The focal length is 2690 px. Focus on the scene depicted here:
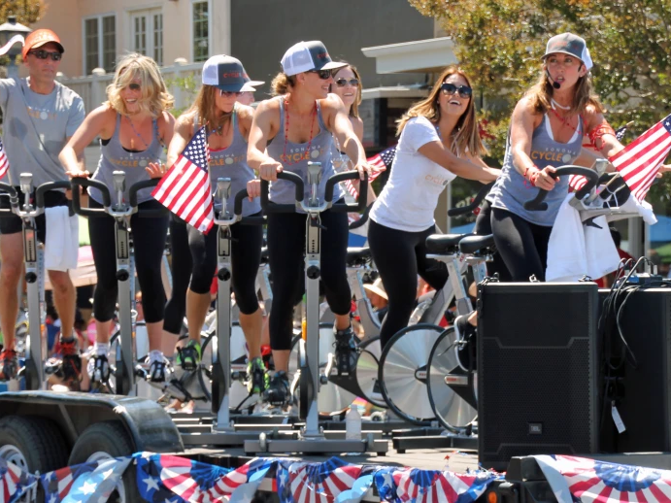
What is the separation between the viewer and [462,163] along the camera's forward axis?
16.1 m

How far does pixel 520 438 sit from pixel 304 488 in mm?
1272

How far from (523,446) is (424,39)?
34.9 metres

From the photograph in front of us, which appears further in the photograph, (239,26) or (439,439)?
(239,26)

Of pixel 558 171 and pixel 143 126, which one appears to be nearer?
pixel 558 171

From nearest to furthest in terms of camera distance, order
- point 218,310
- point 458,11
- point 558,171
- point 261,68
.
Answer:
point 558,171
point 218,310
point 458,11
point 261,68

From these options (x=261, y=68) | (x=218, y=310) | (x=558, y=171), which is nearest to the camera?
(x=558, y=171)

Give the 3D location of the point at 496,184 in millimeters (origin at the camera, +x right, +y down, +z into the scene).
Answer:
(882, -364, 14737)

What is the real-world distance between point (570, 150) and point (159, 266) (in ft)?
11.1

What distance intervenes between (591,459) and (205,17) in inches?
1845

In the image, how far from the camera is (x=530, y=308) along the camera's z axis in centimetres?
1132

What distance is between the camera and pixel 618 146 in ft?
47.0

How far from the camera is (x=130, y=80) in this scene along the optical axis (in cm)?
1645

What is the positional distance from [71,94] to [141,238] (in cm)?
208

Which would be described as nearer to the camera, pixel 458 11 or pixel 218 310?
pixel 218 310

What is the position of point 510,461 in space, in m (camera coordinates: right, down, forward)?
(0.70, 0.84, 10.73)

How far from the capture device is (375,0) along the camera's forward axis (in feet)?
160

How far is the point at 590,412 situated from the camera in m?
11.2

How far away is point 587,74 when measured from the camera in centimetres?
1446

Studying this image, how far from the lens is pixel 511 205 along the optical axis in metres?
14.4

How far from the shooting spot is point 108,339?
16996 millimetres

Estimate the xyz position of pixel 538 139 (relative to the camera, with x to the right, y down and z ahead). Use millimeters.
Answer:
(1088, -601, 14441)

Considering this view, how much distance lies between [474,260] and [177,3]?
142 ft
